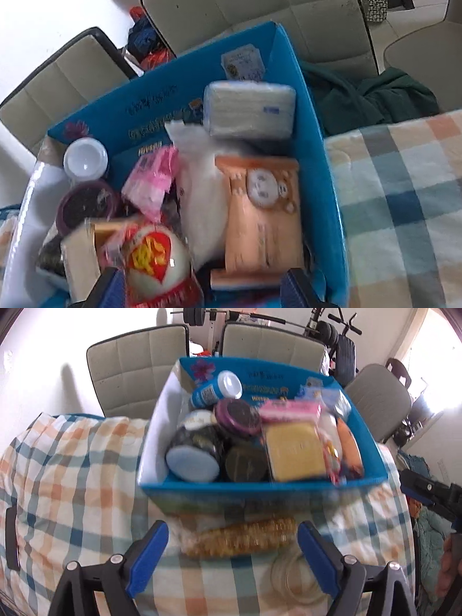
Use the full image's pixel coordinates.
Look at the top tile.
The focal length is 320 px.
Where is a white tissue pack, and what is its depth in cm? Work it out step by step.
Position in the image: (251, 111)
Endpoints: (247, 141), (251, 81)
Span in the image = √((251 - 247)² + (141 - 81)²) = 60 px
Physical span ≈ 4.5 cm
Distance from the camera = focal length × physical span / span in the image = 320 × 4.5 / 60 = 24.0 cm
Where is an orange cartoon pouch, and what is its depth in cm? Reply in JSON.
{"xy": [264, 223], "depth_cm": 19.1}
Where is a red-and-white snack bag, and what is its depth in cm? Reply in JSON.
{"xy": [155, 269], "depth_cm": 20.0}
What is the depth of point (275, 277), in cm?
18.2
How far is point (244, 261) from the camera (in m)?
0.182
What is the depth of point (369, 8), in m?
1.172
